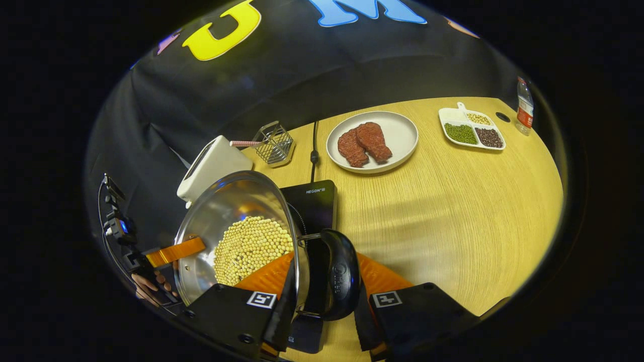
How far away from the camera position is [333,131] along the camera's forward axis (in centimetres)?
36.7

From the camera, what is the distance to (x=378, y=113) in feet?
1.175

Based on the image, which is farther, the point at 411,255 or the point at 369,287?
the point at 411,255

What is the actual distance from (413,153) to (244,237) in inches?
13.31

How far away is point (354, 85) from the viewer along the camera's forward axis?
1.258 ft

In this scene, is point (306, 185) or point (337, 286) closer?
point (337, 286)

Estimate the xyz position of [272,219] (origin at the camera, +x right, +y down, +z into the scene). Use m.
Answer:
(-0.067, 0.052, 0.199)

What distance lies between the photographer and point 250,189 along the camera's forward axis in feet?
0.641

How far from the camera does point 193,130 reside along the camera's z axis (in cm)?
46.2

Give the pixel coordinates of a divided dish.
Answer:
(470, 127)

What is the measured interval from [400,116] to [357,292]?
392 mm

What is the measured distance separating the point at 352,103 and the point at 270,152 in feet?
0.992

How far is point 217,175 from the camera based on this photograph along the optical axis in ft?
1.149

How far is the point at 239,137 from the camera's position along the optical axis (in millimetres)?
563

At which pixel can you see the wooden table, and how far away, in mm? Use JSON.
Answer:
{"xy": [453, 200], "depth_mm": 191}

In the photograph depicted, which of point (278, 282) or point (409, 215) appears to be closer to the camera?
point (278, 282)

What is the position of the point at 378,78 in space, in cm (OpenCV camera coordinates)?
(15.8, -34.9, 35.0)

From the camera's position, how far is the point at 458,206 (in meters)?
0.182

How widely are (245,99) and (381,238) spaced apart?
0.602 m
